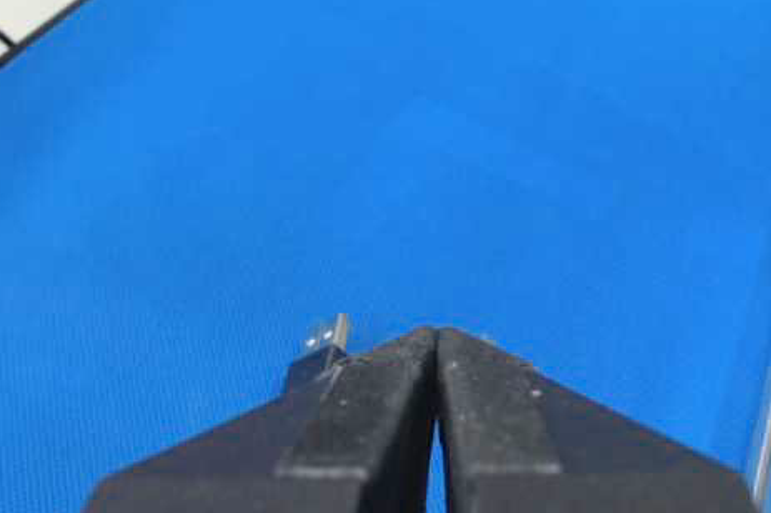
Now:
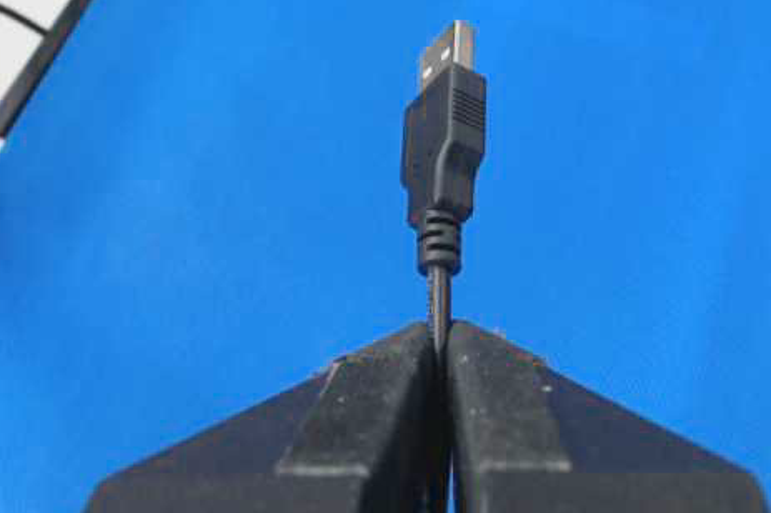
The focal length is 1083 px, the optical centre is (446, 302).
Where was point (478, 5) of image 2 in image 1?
[404, 130]
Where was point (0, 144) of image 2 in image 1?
out of view
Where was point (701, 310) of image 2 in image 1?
hidden
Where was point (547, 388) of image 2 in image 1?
on the gripper
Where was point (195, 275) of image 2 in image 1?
[73, 306]
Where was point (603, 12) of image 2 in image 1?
[520, 159]
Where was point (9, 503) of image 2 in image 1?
out of view
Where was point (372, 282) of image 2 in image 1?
[256, 346]
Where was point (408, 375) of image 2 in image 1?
on the gripper
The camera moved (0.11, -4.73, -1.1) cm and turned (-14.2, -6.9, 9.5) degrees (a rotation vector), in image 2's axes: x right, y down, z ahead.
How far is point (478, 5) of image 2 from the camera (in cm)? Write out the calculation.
Same point in image 1: (404, 130)
Lens distortion: small
With the camera's turn undone = (404, 130) rotated by (14.2, 6.9, -9.5) degrees = (483, -163)
Shift in y = -163 - 5 = -168 px
Pixels from centre = -163 - 302 = -465 px
Depth = (focal length · move down - pixels from centre · move ahead) / shift = (1083 · (-4.73) - (-465) · (-1.1)) / (-168) = (-5122.59 - 511.5) / (-168) = -5634.09 / (-168) = 33.5 cm
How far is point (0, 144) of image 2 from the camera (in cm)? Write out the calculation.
Same point in image 1: out of view, so can't triangulate
Depth ≈ 30.6 cm
